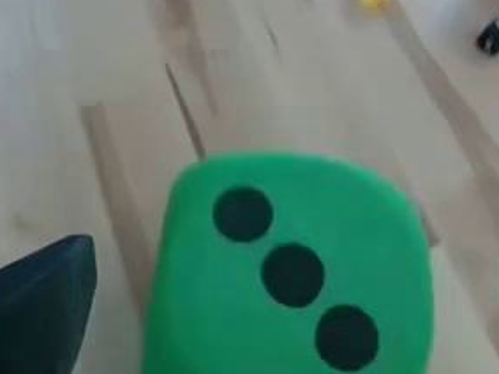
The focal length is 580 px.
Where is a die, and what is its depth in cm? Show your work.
Location: (291, 295)
Edge pixels: (154, 282), (433, 310)
Size in the image = sqrt((433 - 154)^2 + (310 - 282)^2) = 280 px
True size: about 7.6 cm
Depth = focal length * true size / size in the image = 580 * 7.6 / 280 = 15.7 cm
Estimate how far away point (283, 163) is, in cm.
17.1
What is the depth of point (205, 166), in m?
0.170
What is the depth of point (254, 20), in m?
0.293
